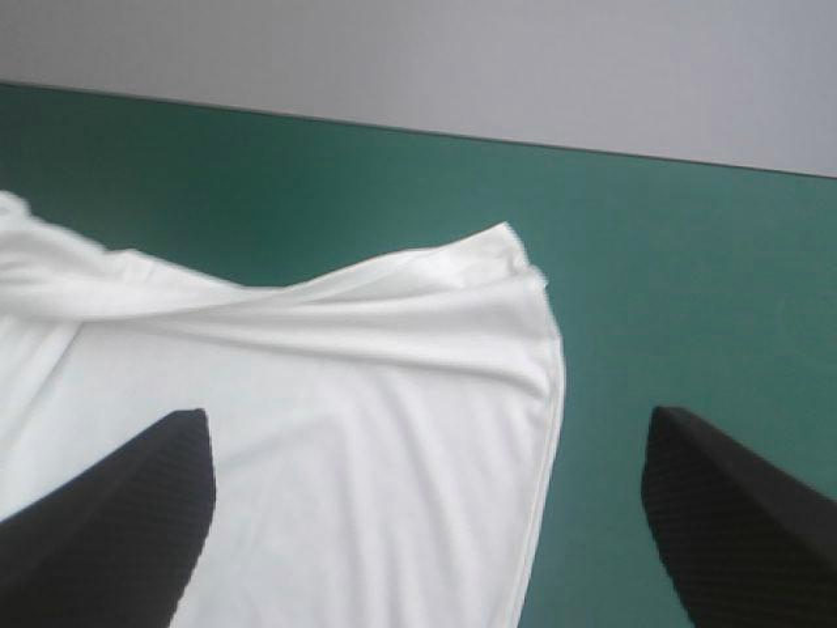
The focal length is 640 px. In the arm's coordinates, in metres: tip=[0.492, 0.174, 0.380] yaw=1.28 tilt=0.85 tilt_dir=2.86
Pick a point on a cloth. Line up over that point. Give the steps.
Cloth: at (382, 395)
Spot straight below the gripper: (417, 572)
Gap right in the picture ~ -0.025 m
Gap up in the picture ~ 0.104 m
Picture right, in the arm's axes = (cos(yaw), sin(yaw)) = (cos(1.28), sin(1.28)) = (0.287, 0.958)
Picture up, in the arm's axes = (-sin(yaw), cos(yaw)) = (-0.958, 0.287)
Move = gap right * picture right + gap up * picture up = -0.025 * (0.287, 0.958) + 0.104 * (-0.958, 0.287) = (-0.107, 0.006) m
New position = tip + move = (0.492, 0.174) + (-0.107, 0.006) = (0.385, 0.180) m
Distance to move = sqrt((-0.107)**2 + 0.006**2) = 0.107 m
Lined up already (within 0.02 m)? 0.107 >= 0.02, so no
